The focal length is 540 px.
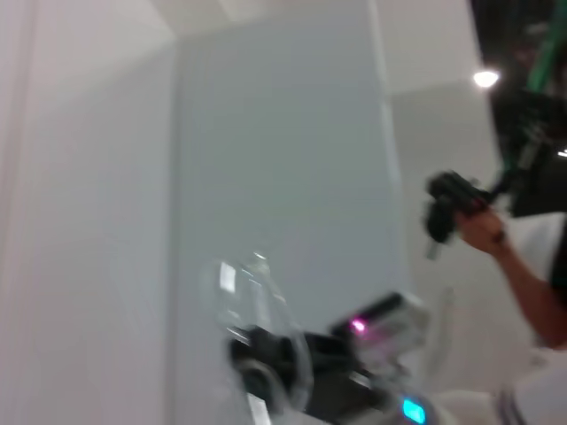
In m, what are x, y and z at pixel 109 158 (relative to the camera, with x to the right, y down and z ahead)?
(-0.248, -0.084, 0.801)

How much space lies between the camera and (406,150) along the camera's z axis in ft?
5.914

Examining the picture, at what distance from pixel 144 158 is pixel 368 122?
383 mm

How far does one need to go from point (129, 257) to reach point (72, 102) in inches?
9.38

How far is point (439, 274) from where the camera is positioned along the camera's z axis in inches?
60.94

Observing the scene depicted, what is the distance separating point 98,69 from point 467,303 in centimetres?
114.9

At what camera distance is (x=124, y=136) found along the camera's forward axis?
854mm

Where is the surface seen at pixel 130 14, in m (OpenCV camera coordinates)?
(-0.254, -0.347, 0.941)

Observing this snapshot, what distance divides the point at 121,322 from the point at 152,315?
98 millimetres

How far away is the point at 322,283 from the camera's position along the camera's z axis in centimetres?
85.4

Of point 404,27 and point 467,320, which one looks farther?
point 404,27

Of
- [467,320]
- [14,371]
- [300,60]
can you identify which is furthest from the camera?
[467,320]

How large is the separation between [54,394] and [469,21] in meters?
1.798

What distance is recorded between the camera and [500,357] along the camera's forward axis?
56.70 inches

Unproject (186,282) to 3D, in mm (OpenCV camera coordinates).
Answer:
(-155, 116, 920)

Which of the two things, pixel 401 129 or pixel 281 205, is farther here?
pixel 401 129

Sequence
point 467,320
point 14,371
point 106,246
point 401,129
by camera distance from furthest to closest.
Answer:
point 401,129 > point 467,320 > point 106,246 > point 14,371

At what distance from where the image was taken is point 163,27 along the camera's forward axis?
107.4 cm

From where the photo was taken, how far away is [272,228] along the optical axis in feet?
2.961

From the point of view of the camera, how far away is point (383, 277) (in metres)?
0.834

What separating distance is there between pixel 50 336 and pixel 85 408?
11.0 centimetres

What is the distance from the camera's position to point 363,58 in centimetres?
95.7

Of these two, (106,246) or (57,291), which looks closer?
(57,291)
